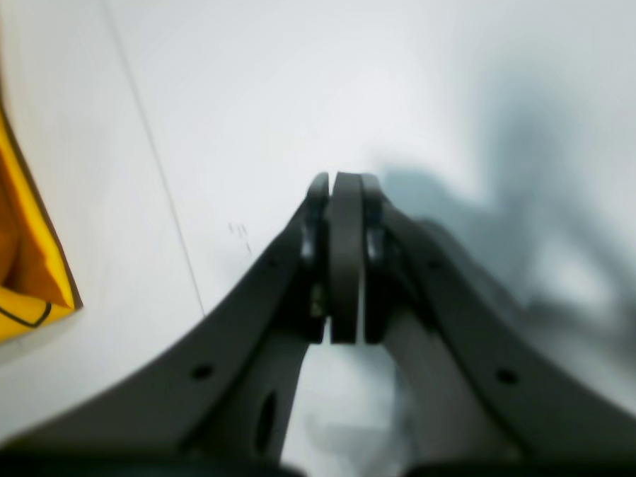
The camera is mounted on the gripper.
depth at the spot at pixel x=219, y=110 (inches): 7.4
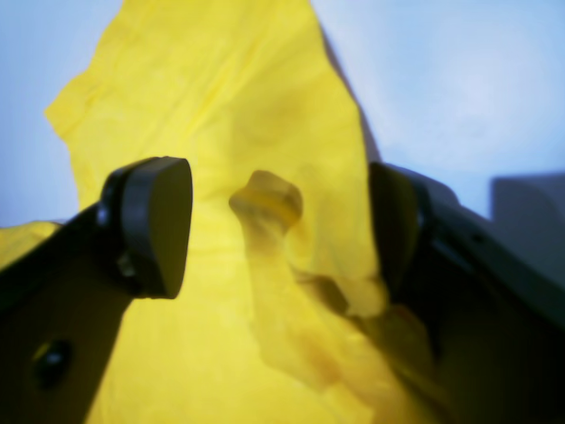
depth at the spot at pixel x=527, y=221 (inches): 3.6
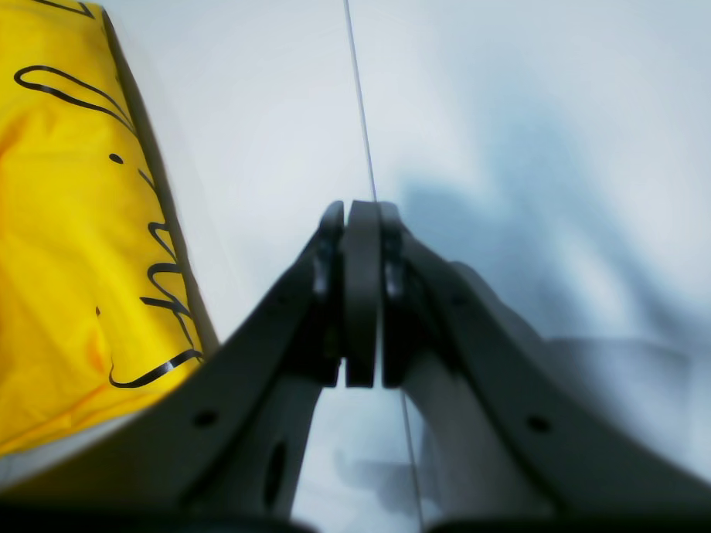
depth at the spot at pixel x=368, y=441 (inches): 7.7
